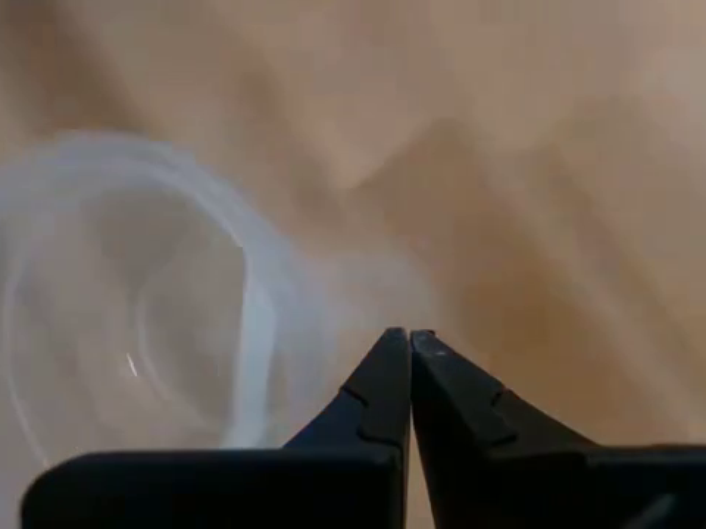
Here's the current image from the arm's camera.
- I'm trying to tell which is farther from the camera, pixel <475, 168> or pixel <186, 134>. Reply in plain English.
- Of pixel <475, 168> and pixel <186, 134>, the one sitting further away is pixel <186, 134>.
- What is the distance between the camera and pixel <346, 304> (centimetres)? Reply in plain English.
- Pixel <346, 304> is at a depth of 14.8cm.
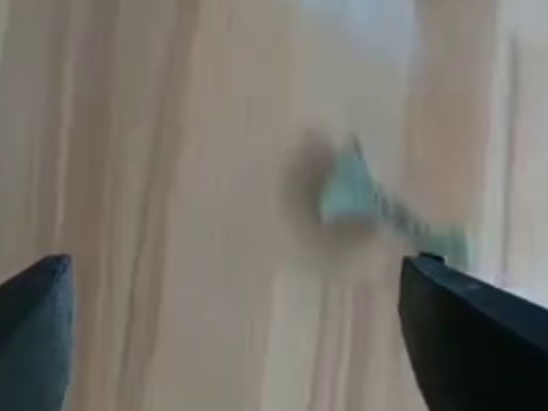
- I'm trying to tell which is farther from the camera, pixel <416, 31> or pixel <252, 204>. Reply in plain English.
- Of pixel <416, 31> and pixel <252, 204>, the one sitting further away is pixel <416, 31>.
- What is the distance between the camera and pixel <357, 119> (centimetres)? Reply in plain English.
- Pixel <357, 119> is at a depth of 21.6cm.
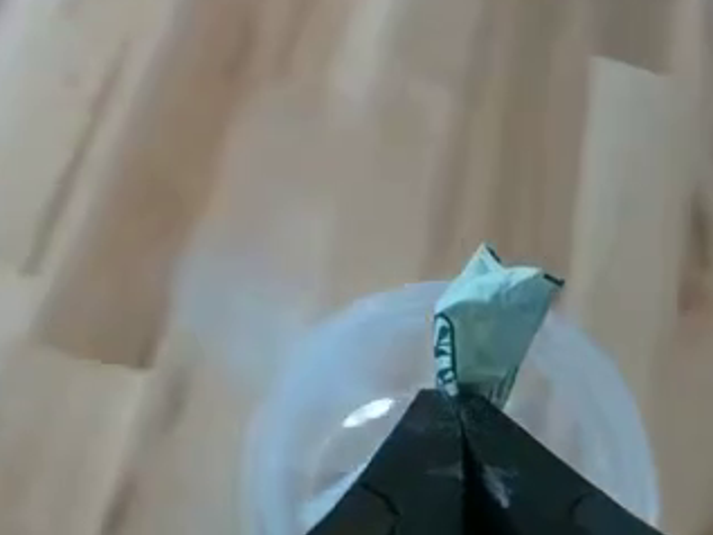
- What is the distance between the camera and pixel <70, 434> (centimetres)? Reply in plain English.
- Pixel <70, 434> is at a depth of 22.3cm.
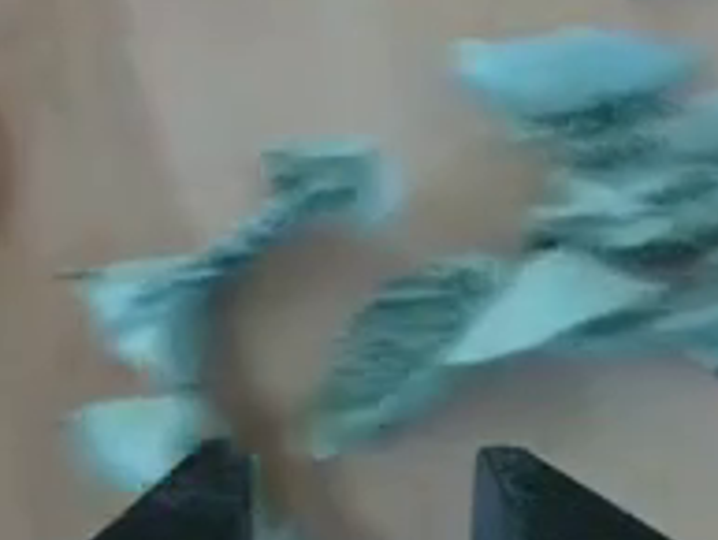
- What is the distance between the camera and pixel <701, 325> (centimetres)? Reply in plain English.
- Pixel <701, 325> is at a depth of 18.3cm.
